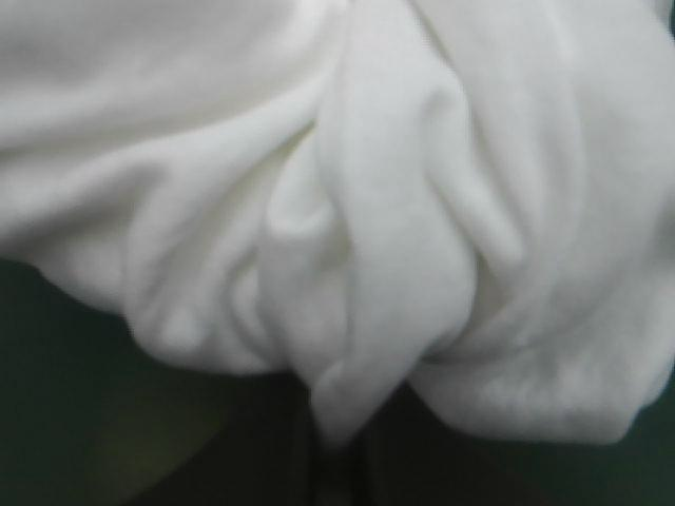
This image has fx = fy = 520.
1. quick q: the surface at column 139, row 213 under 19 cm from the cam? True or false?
true
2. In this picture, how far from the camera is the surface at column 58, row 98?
7 cm
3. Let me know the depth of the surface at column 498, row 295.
8 cm
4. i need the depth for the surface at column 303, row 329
8 cm
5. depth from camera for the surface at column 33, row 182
8 cm
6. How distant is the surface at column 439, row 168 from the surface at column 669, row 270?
4 cm
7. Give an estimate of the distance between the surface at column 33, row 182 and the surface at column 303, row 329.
5 cm
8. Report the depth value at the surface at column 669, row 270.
9 cm
